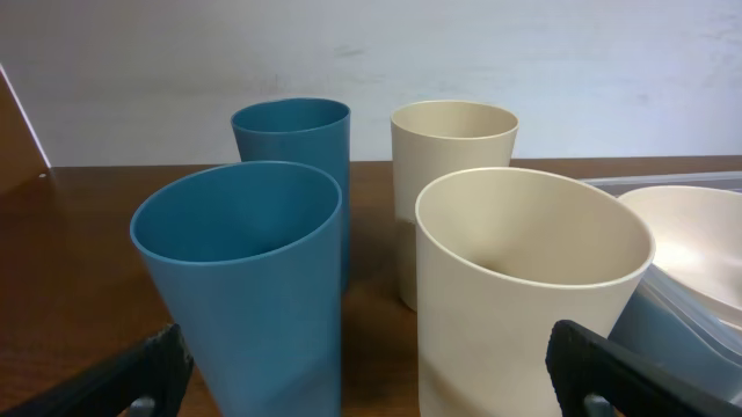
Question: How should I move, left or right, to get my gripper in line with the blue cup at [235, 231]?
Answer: Left

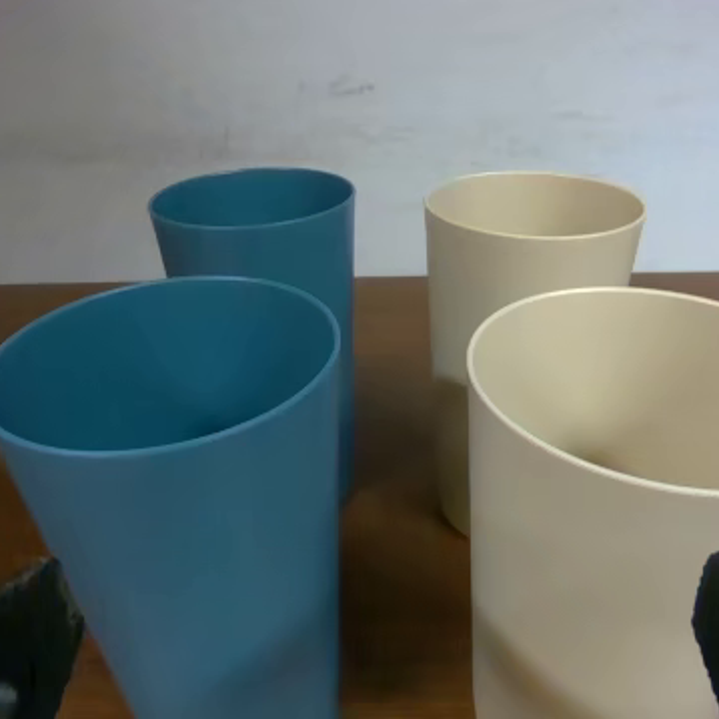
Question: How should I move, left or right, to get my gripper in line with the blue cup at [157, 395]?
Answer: Left

